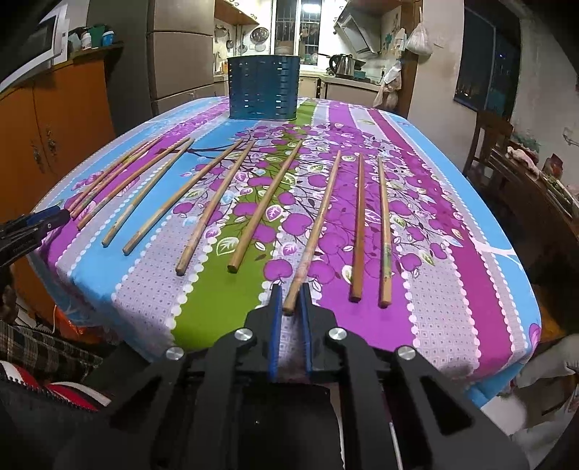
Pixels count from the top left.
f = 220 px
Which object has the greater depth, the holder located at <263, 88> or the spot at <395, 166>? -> the holder located at <263, 88>
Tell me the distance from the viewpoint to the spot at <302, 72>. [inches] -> ~96.4 in
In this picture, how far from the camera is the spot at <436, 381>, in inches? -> ~1.7 in
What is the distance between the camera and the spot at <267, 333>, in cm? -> ~8.1 cm
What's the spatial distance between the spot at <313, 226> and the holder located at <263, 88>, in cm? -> ~34.5 cm
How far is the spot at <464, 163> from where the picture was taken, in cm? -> ~137.6 cm
